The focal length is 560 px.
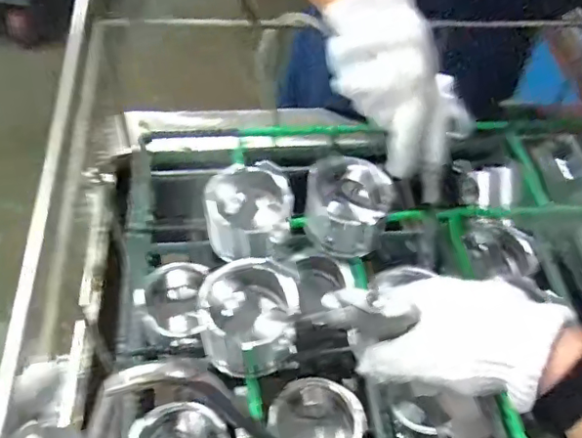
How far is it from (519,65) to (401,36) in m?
0.45

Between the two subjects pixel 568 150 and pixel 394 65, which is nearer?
pixel 394 65

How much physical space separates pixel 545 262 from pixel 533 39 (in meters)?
0.34

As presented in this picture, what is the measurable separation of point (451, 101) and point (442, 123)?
0.02 meters

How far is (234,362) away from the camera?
561 millimetres

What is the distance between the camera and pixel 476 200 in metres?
0.78

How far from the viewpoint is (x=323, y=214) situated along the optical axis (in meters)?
0.63

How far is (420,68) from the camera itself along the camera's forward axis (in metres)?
0.49

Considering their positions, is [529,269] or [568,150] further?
[568,150]

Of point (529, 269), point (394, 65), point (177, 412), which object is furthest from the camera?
point (529, 269)

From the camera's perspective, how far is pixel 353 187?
2.186 feet

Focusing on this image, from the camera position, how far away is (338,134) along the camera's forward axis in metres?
0.77

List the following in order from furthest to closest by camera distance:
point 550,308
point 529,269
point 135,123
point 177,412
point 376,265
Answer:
1. point 135,123
2. point 376,265
3. point 529,269
4. point 177,412
5. point 550,308

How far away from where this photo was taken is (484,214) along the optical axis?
0.77 m

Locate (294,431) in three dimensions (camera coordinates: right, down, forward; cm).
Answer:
(0.4, 23.0, 60.7)

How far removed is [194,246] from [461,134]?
417 mm

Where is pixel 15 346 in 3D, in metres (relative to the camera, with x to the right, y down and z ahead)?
(-0.170, 0.079, 0.346)

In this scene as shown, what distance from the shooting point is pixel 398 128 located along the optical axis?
518mm

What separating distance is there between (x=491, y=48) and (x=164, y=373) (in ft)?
2.57

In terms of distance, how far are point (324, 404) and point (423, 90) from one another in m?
0.34

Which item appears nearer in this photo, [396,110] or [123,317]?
[396,110]

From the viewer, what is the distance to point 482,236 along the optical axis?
753 millimetres

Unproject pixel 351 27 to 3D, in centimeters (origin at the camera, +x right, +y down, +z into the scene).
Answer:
(5.5, -17.4, 51.1)
